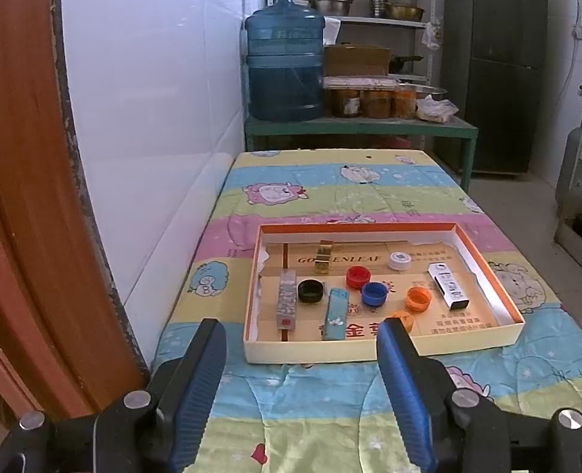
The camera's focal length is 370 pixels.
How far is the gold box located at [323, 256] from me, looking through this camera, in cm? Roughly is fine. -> Around 48 cm.
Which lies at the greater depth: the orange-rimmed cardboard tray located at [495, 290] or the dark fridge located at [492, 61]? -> The dark fridge.
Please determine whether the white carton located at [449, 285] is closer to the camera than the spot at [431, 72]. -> Yes.
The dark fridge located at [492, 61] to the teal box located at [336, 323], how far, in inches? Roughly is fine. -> Around 84 in.
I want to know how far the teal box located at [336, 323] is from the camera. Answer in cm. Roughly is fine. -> Around 38 cm.
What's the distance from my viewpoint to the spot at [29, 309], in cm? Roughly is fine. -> Around 20 cm.
